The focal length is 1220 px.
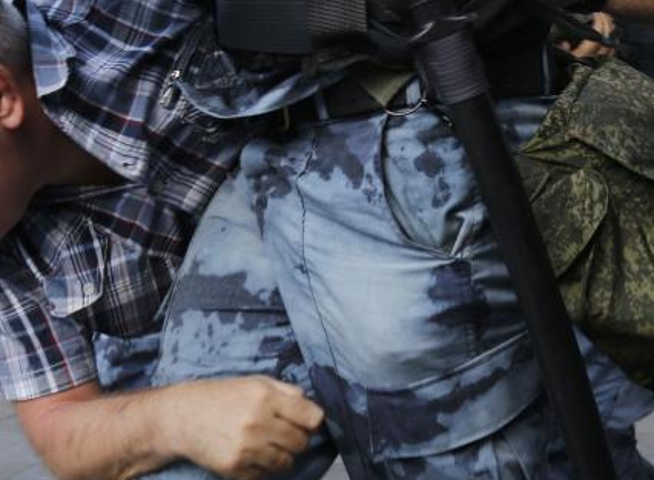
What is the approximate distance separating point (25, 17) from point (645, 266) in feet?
3.04

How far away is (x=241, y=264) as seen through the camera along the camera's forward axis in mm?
1632

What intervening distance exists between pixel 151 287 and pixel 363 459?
548 millimetres

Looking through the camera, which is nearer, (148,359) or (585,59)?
(585,59)

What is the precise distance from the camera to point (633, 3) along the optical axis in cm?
164

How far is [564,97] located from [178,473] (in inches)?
26.6

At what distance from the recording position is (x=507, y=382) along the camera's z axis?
1.50 m

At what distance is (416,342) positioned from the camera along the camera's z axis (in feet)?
4.71

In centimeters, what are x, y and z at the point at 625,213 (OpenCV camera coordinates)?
(36, -3, 147)

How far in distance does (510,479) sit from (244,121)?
1.88ft

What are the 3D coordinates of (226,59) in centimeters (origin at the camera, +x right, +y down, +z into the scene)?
(-13, -24, 158)

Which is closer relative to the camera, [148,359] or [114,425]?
[114,425]

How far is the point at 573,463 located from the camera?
4.78ft

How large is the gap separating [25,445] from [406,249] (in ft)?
11.8

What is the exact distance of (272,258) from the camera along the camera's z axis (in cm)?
158

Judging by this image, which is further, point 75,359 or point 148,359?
point 148,359

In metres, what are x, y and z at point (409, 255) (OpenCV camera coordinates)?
(0.10, 0.02, 1.45)

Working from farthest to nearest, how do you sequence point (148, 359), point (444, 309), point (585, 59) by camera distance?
point (148, 359), point (585, 59), point (444, 309)

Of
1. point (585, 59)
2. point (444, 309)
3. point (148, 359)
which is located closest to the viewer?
point (444, 309)

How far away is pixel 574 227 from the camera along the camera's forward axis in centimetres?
145

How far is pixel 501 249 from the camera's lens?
4.60 ft

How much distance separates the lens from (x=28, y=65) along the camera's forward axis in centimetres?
173

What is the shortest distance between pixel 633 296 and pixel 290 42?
1.67 feet
